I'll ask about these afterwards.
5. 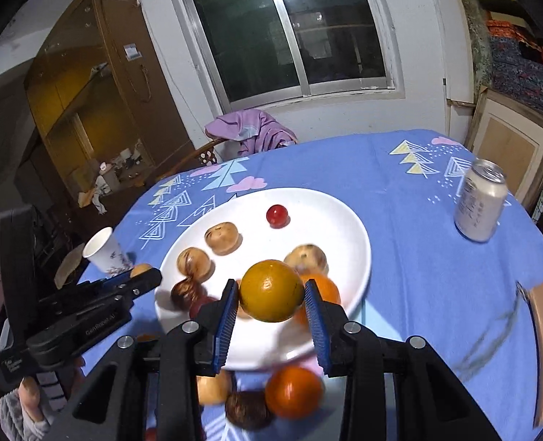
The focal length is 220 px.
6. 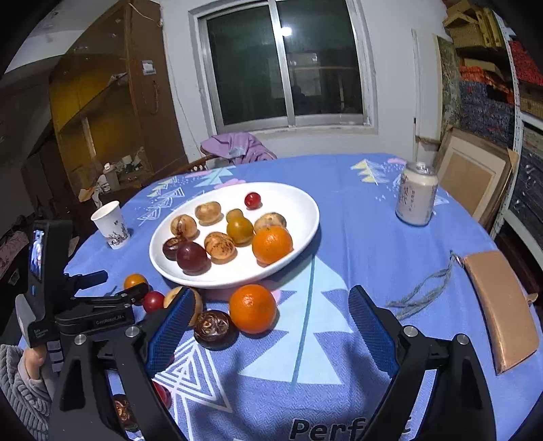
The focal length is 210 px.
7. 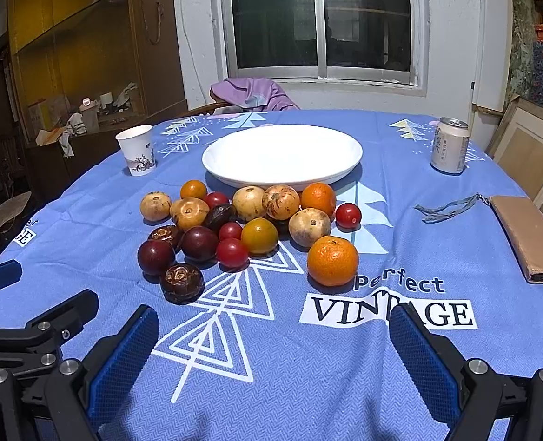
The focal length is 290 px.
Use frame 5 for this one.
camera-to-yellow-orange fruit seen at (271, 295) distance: 11 centimetres
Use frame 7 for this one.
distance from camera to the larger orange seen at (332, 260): 24 centimetres
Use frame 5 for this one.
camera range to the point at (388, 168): 36 centimetres
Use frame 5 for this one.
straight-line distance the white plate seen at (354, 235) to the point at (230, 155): 128 centimetres
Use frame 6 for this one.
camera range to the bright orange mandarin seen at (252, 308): 17 centimetres
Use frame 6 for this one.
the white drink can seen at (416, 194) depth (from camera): 25 centimetres
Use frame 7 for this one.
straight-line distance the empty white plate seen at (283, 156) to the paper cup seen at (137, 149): 27 centimetres
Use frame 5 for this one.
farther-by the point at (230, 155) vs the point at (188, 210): 94 centimetres
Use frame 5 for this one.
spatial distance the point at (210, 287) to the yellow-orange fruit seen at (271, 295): 17 centimetres
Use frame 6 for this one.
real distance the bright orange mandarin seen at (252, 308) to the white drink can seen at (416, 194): 27 centimetres
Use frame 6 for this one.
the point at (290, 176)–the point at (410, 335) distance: 46 centimetres
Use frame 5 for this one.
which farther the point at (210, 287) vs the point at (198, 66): the point at (198, 66)
